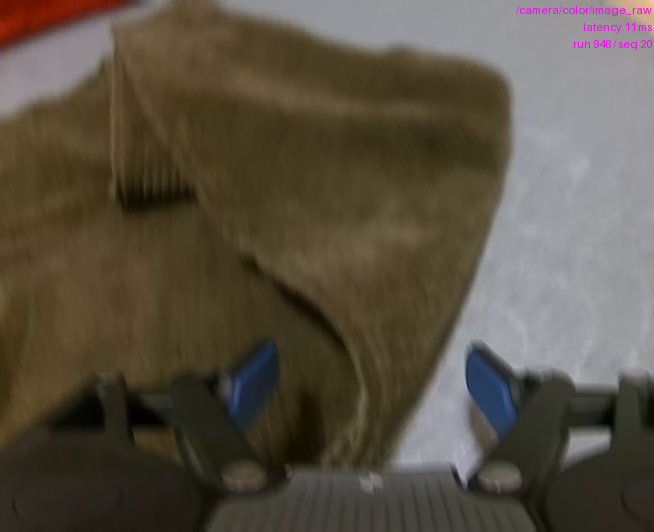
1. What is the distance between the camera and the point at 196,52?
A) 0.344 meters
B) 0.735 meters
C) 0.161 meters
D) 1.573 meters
A)
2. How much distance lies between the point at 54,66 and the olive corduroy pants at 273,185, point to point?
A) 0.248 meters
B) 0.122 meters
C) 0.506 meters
C)
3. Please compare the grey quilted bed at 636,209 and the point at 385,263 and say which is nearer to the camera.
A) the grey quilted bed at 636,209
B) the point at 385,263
B)
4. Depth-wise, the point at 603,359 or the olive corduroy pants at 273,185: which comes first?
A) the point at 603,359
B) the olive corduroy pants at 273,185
A)
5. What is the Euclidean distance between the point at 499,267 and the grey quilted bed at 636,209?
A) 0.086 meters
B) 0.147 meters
B)
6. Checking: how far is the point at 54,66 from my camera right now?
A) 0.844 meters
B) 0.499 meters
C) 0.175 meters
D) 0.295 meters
B)
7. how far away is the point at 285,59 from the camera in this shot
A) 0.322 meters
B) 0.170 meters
A)
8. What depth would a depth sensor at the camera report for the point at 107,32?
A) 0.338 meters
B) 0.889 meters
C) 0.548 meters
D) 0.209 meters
C)
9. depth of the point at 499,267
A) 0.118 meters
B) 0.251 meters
B)
